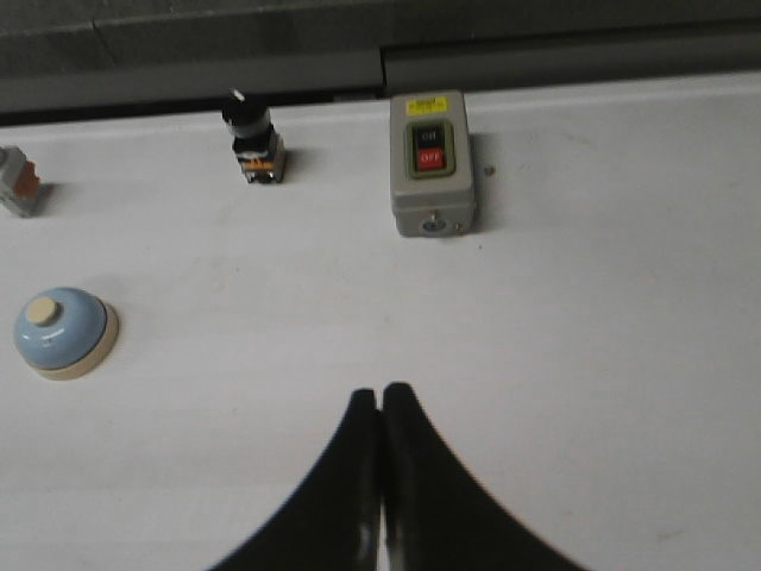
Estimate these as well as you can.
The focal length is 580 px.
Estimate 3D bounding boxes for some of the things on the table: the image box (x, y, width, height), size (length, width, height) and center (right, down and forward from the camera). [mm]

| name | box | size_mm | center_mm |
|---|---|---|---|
| blue dome push button | [14, 288, 105, 91] | [58, 44, 42] | [-209, 33, 397] |
| gray on-off switch box | [390, 92, 86, 145] | [99, 56, 54] | [38, -88, 438] |

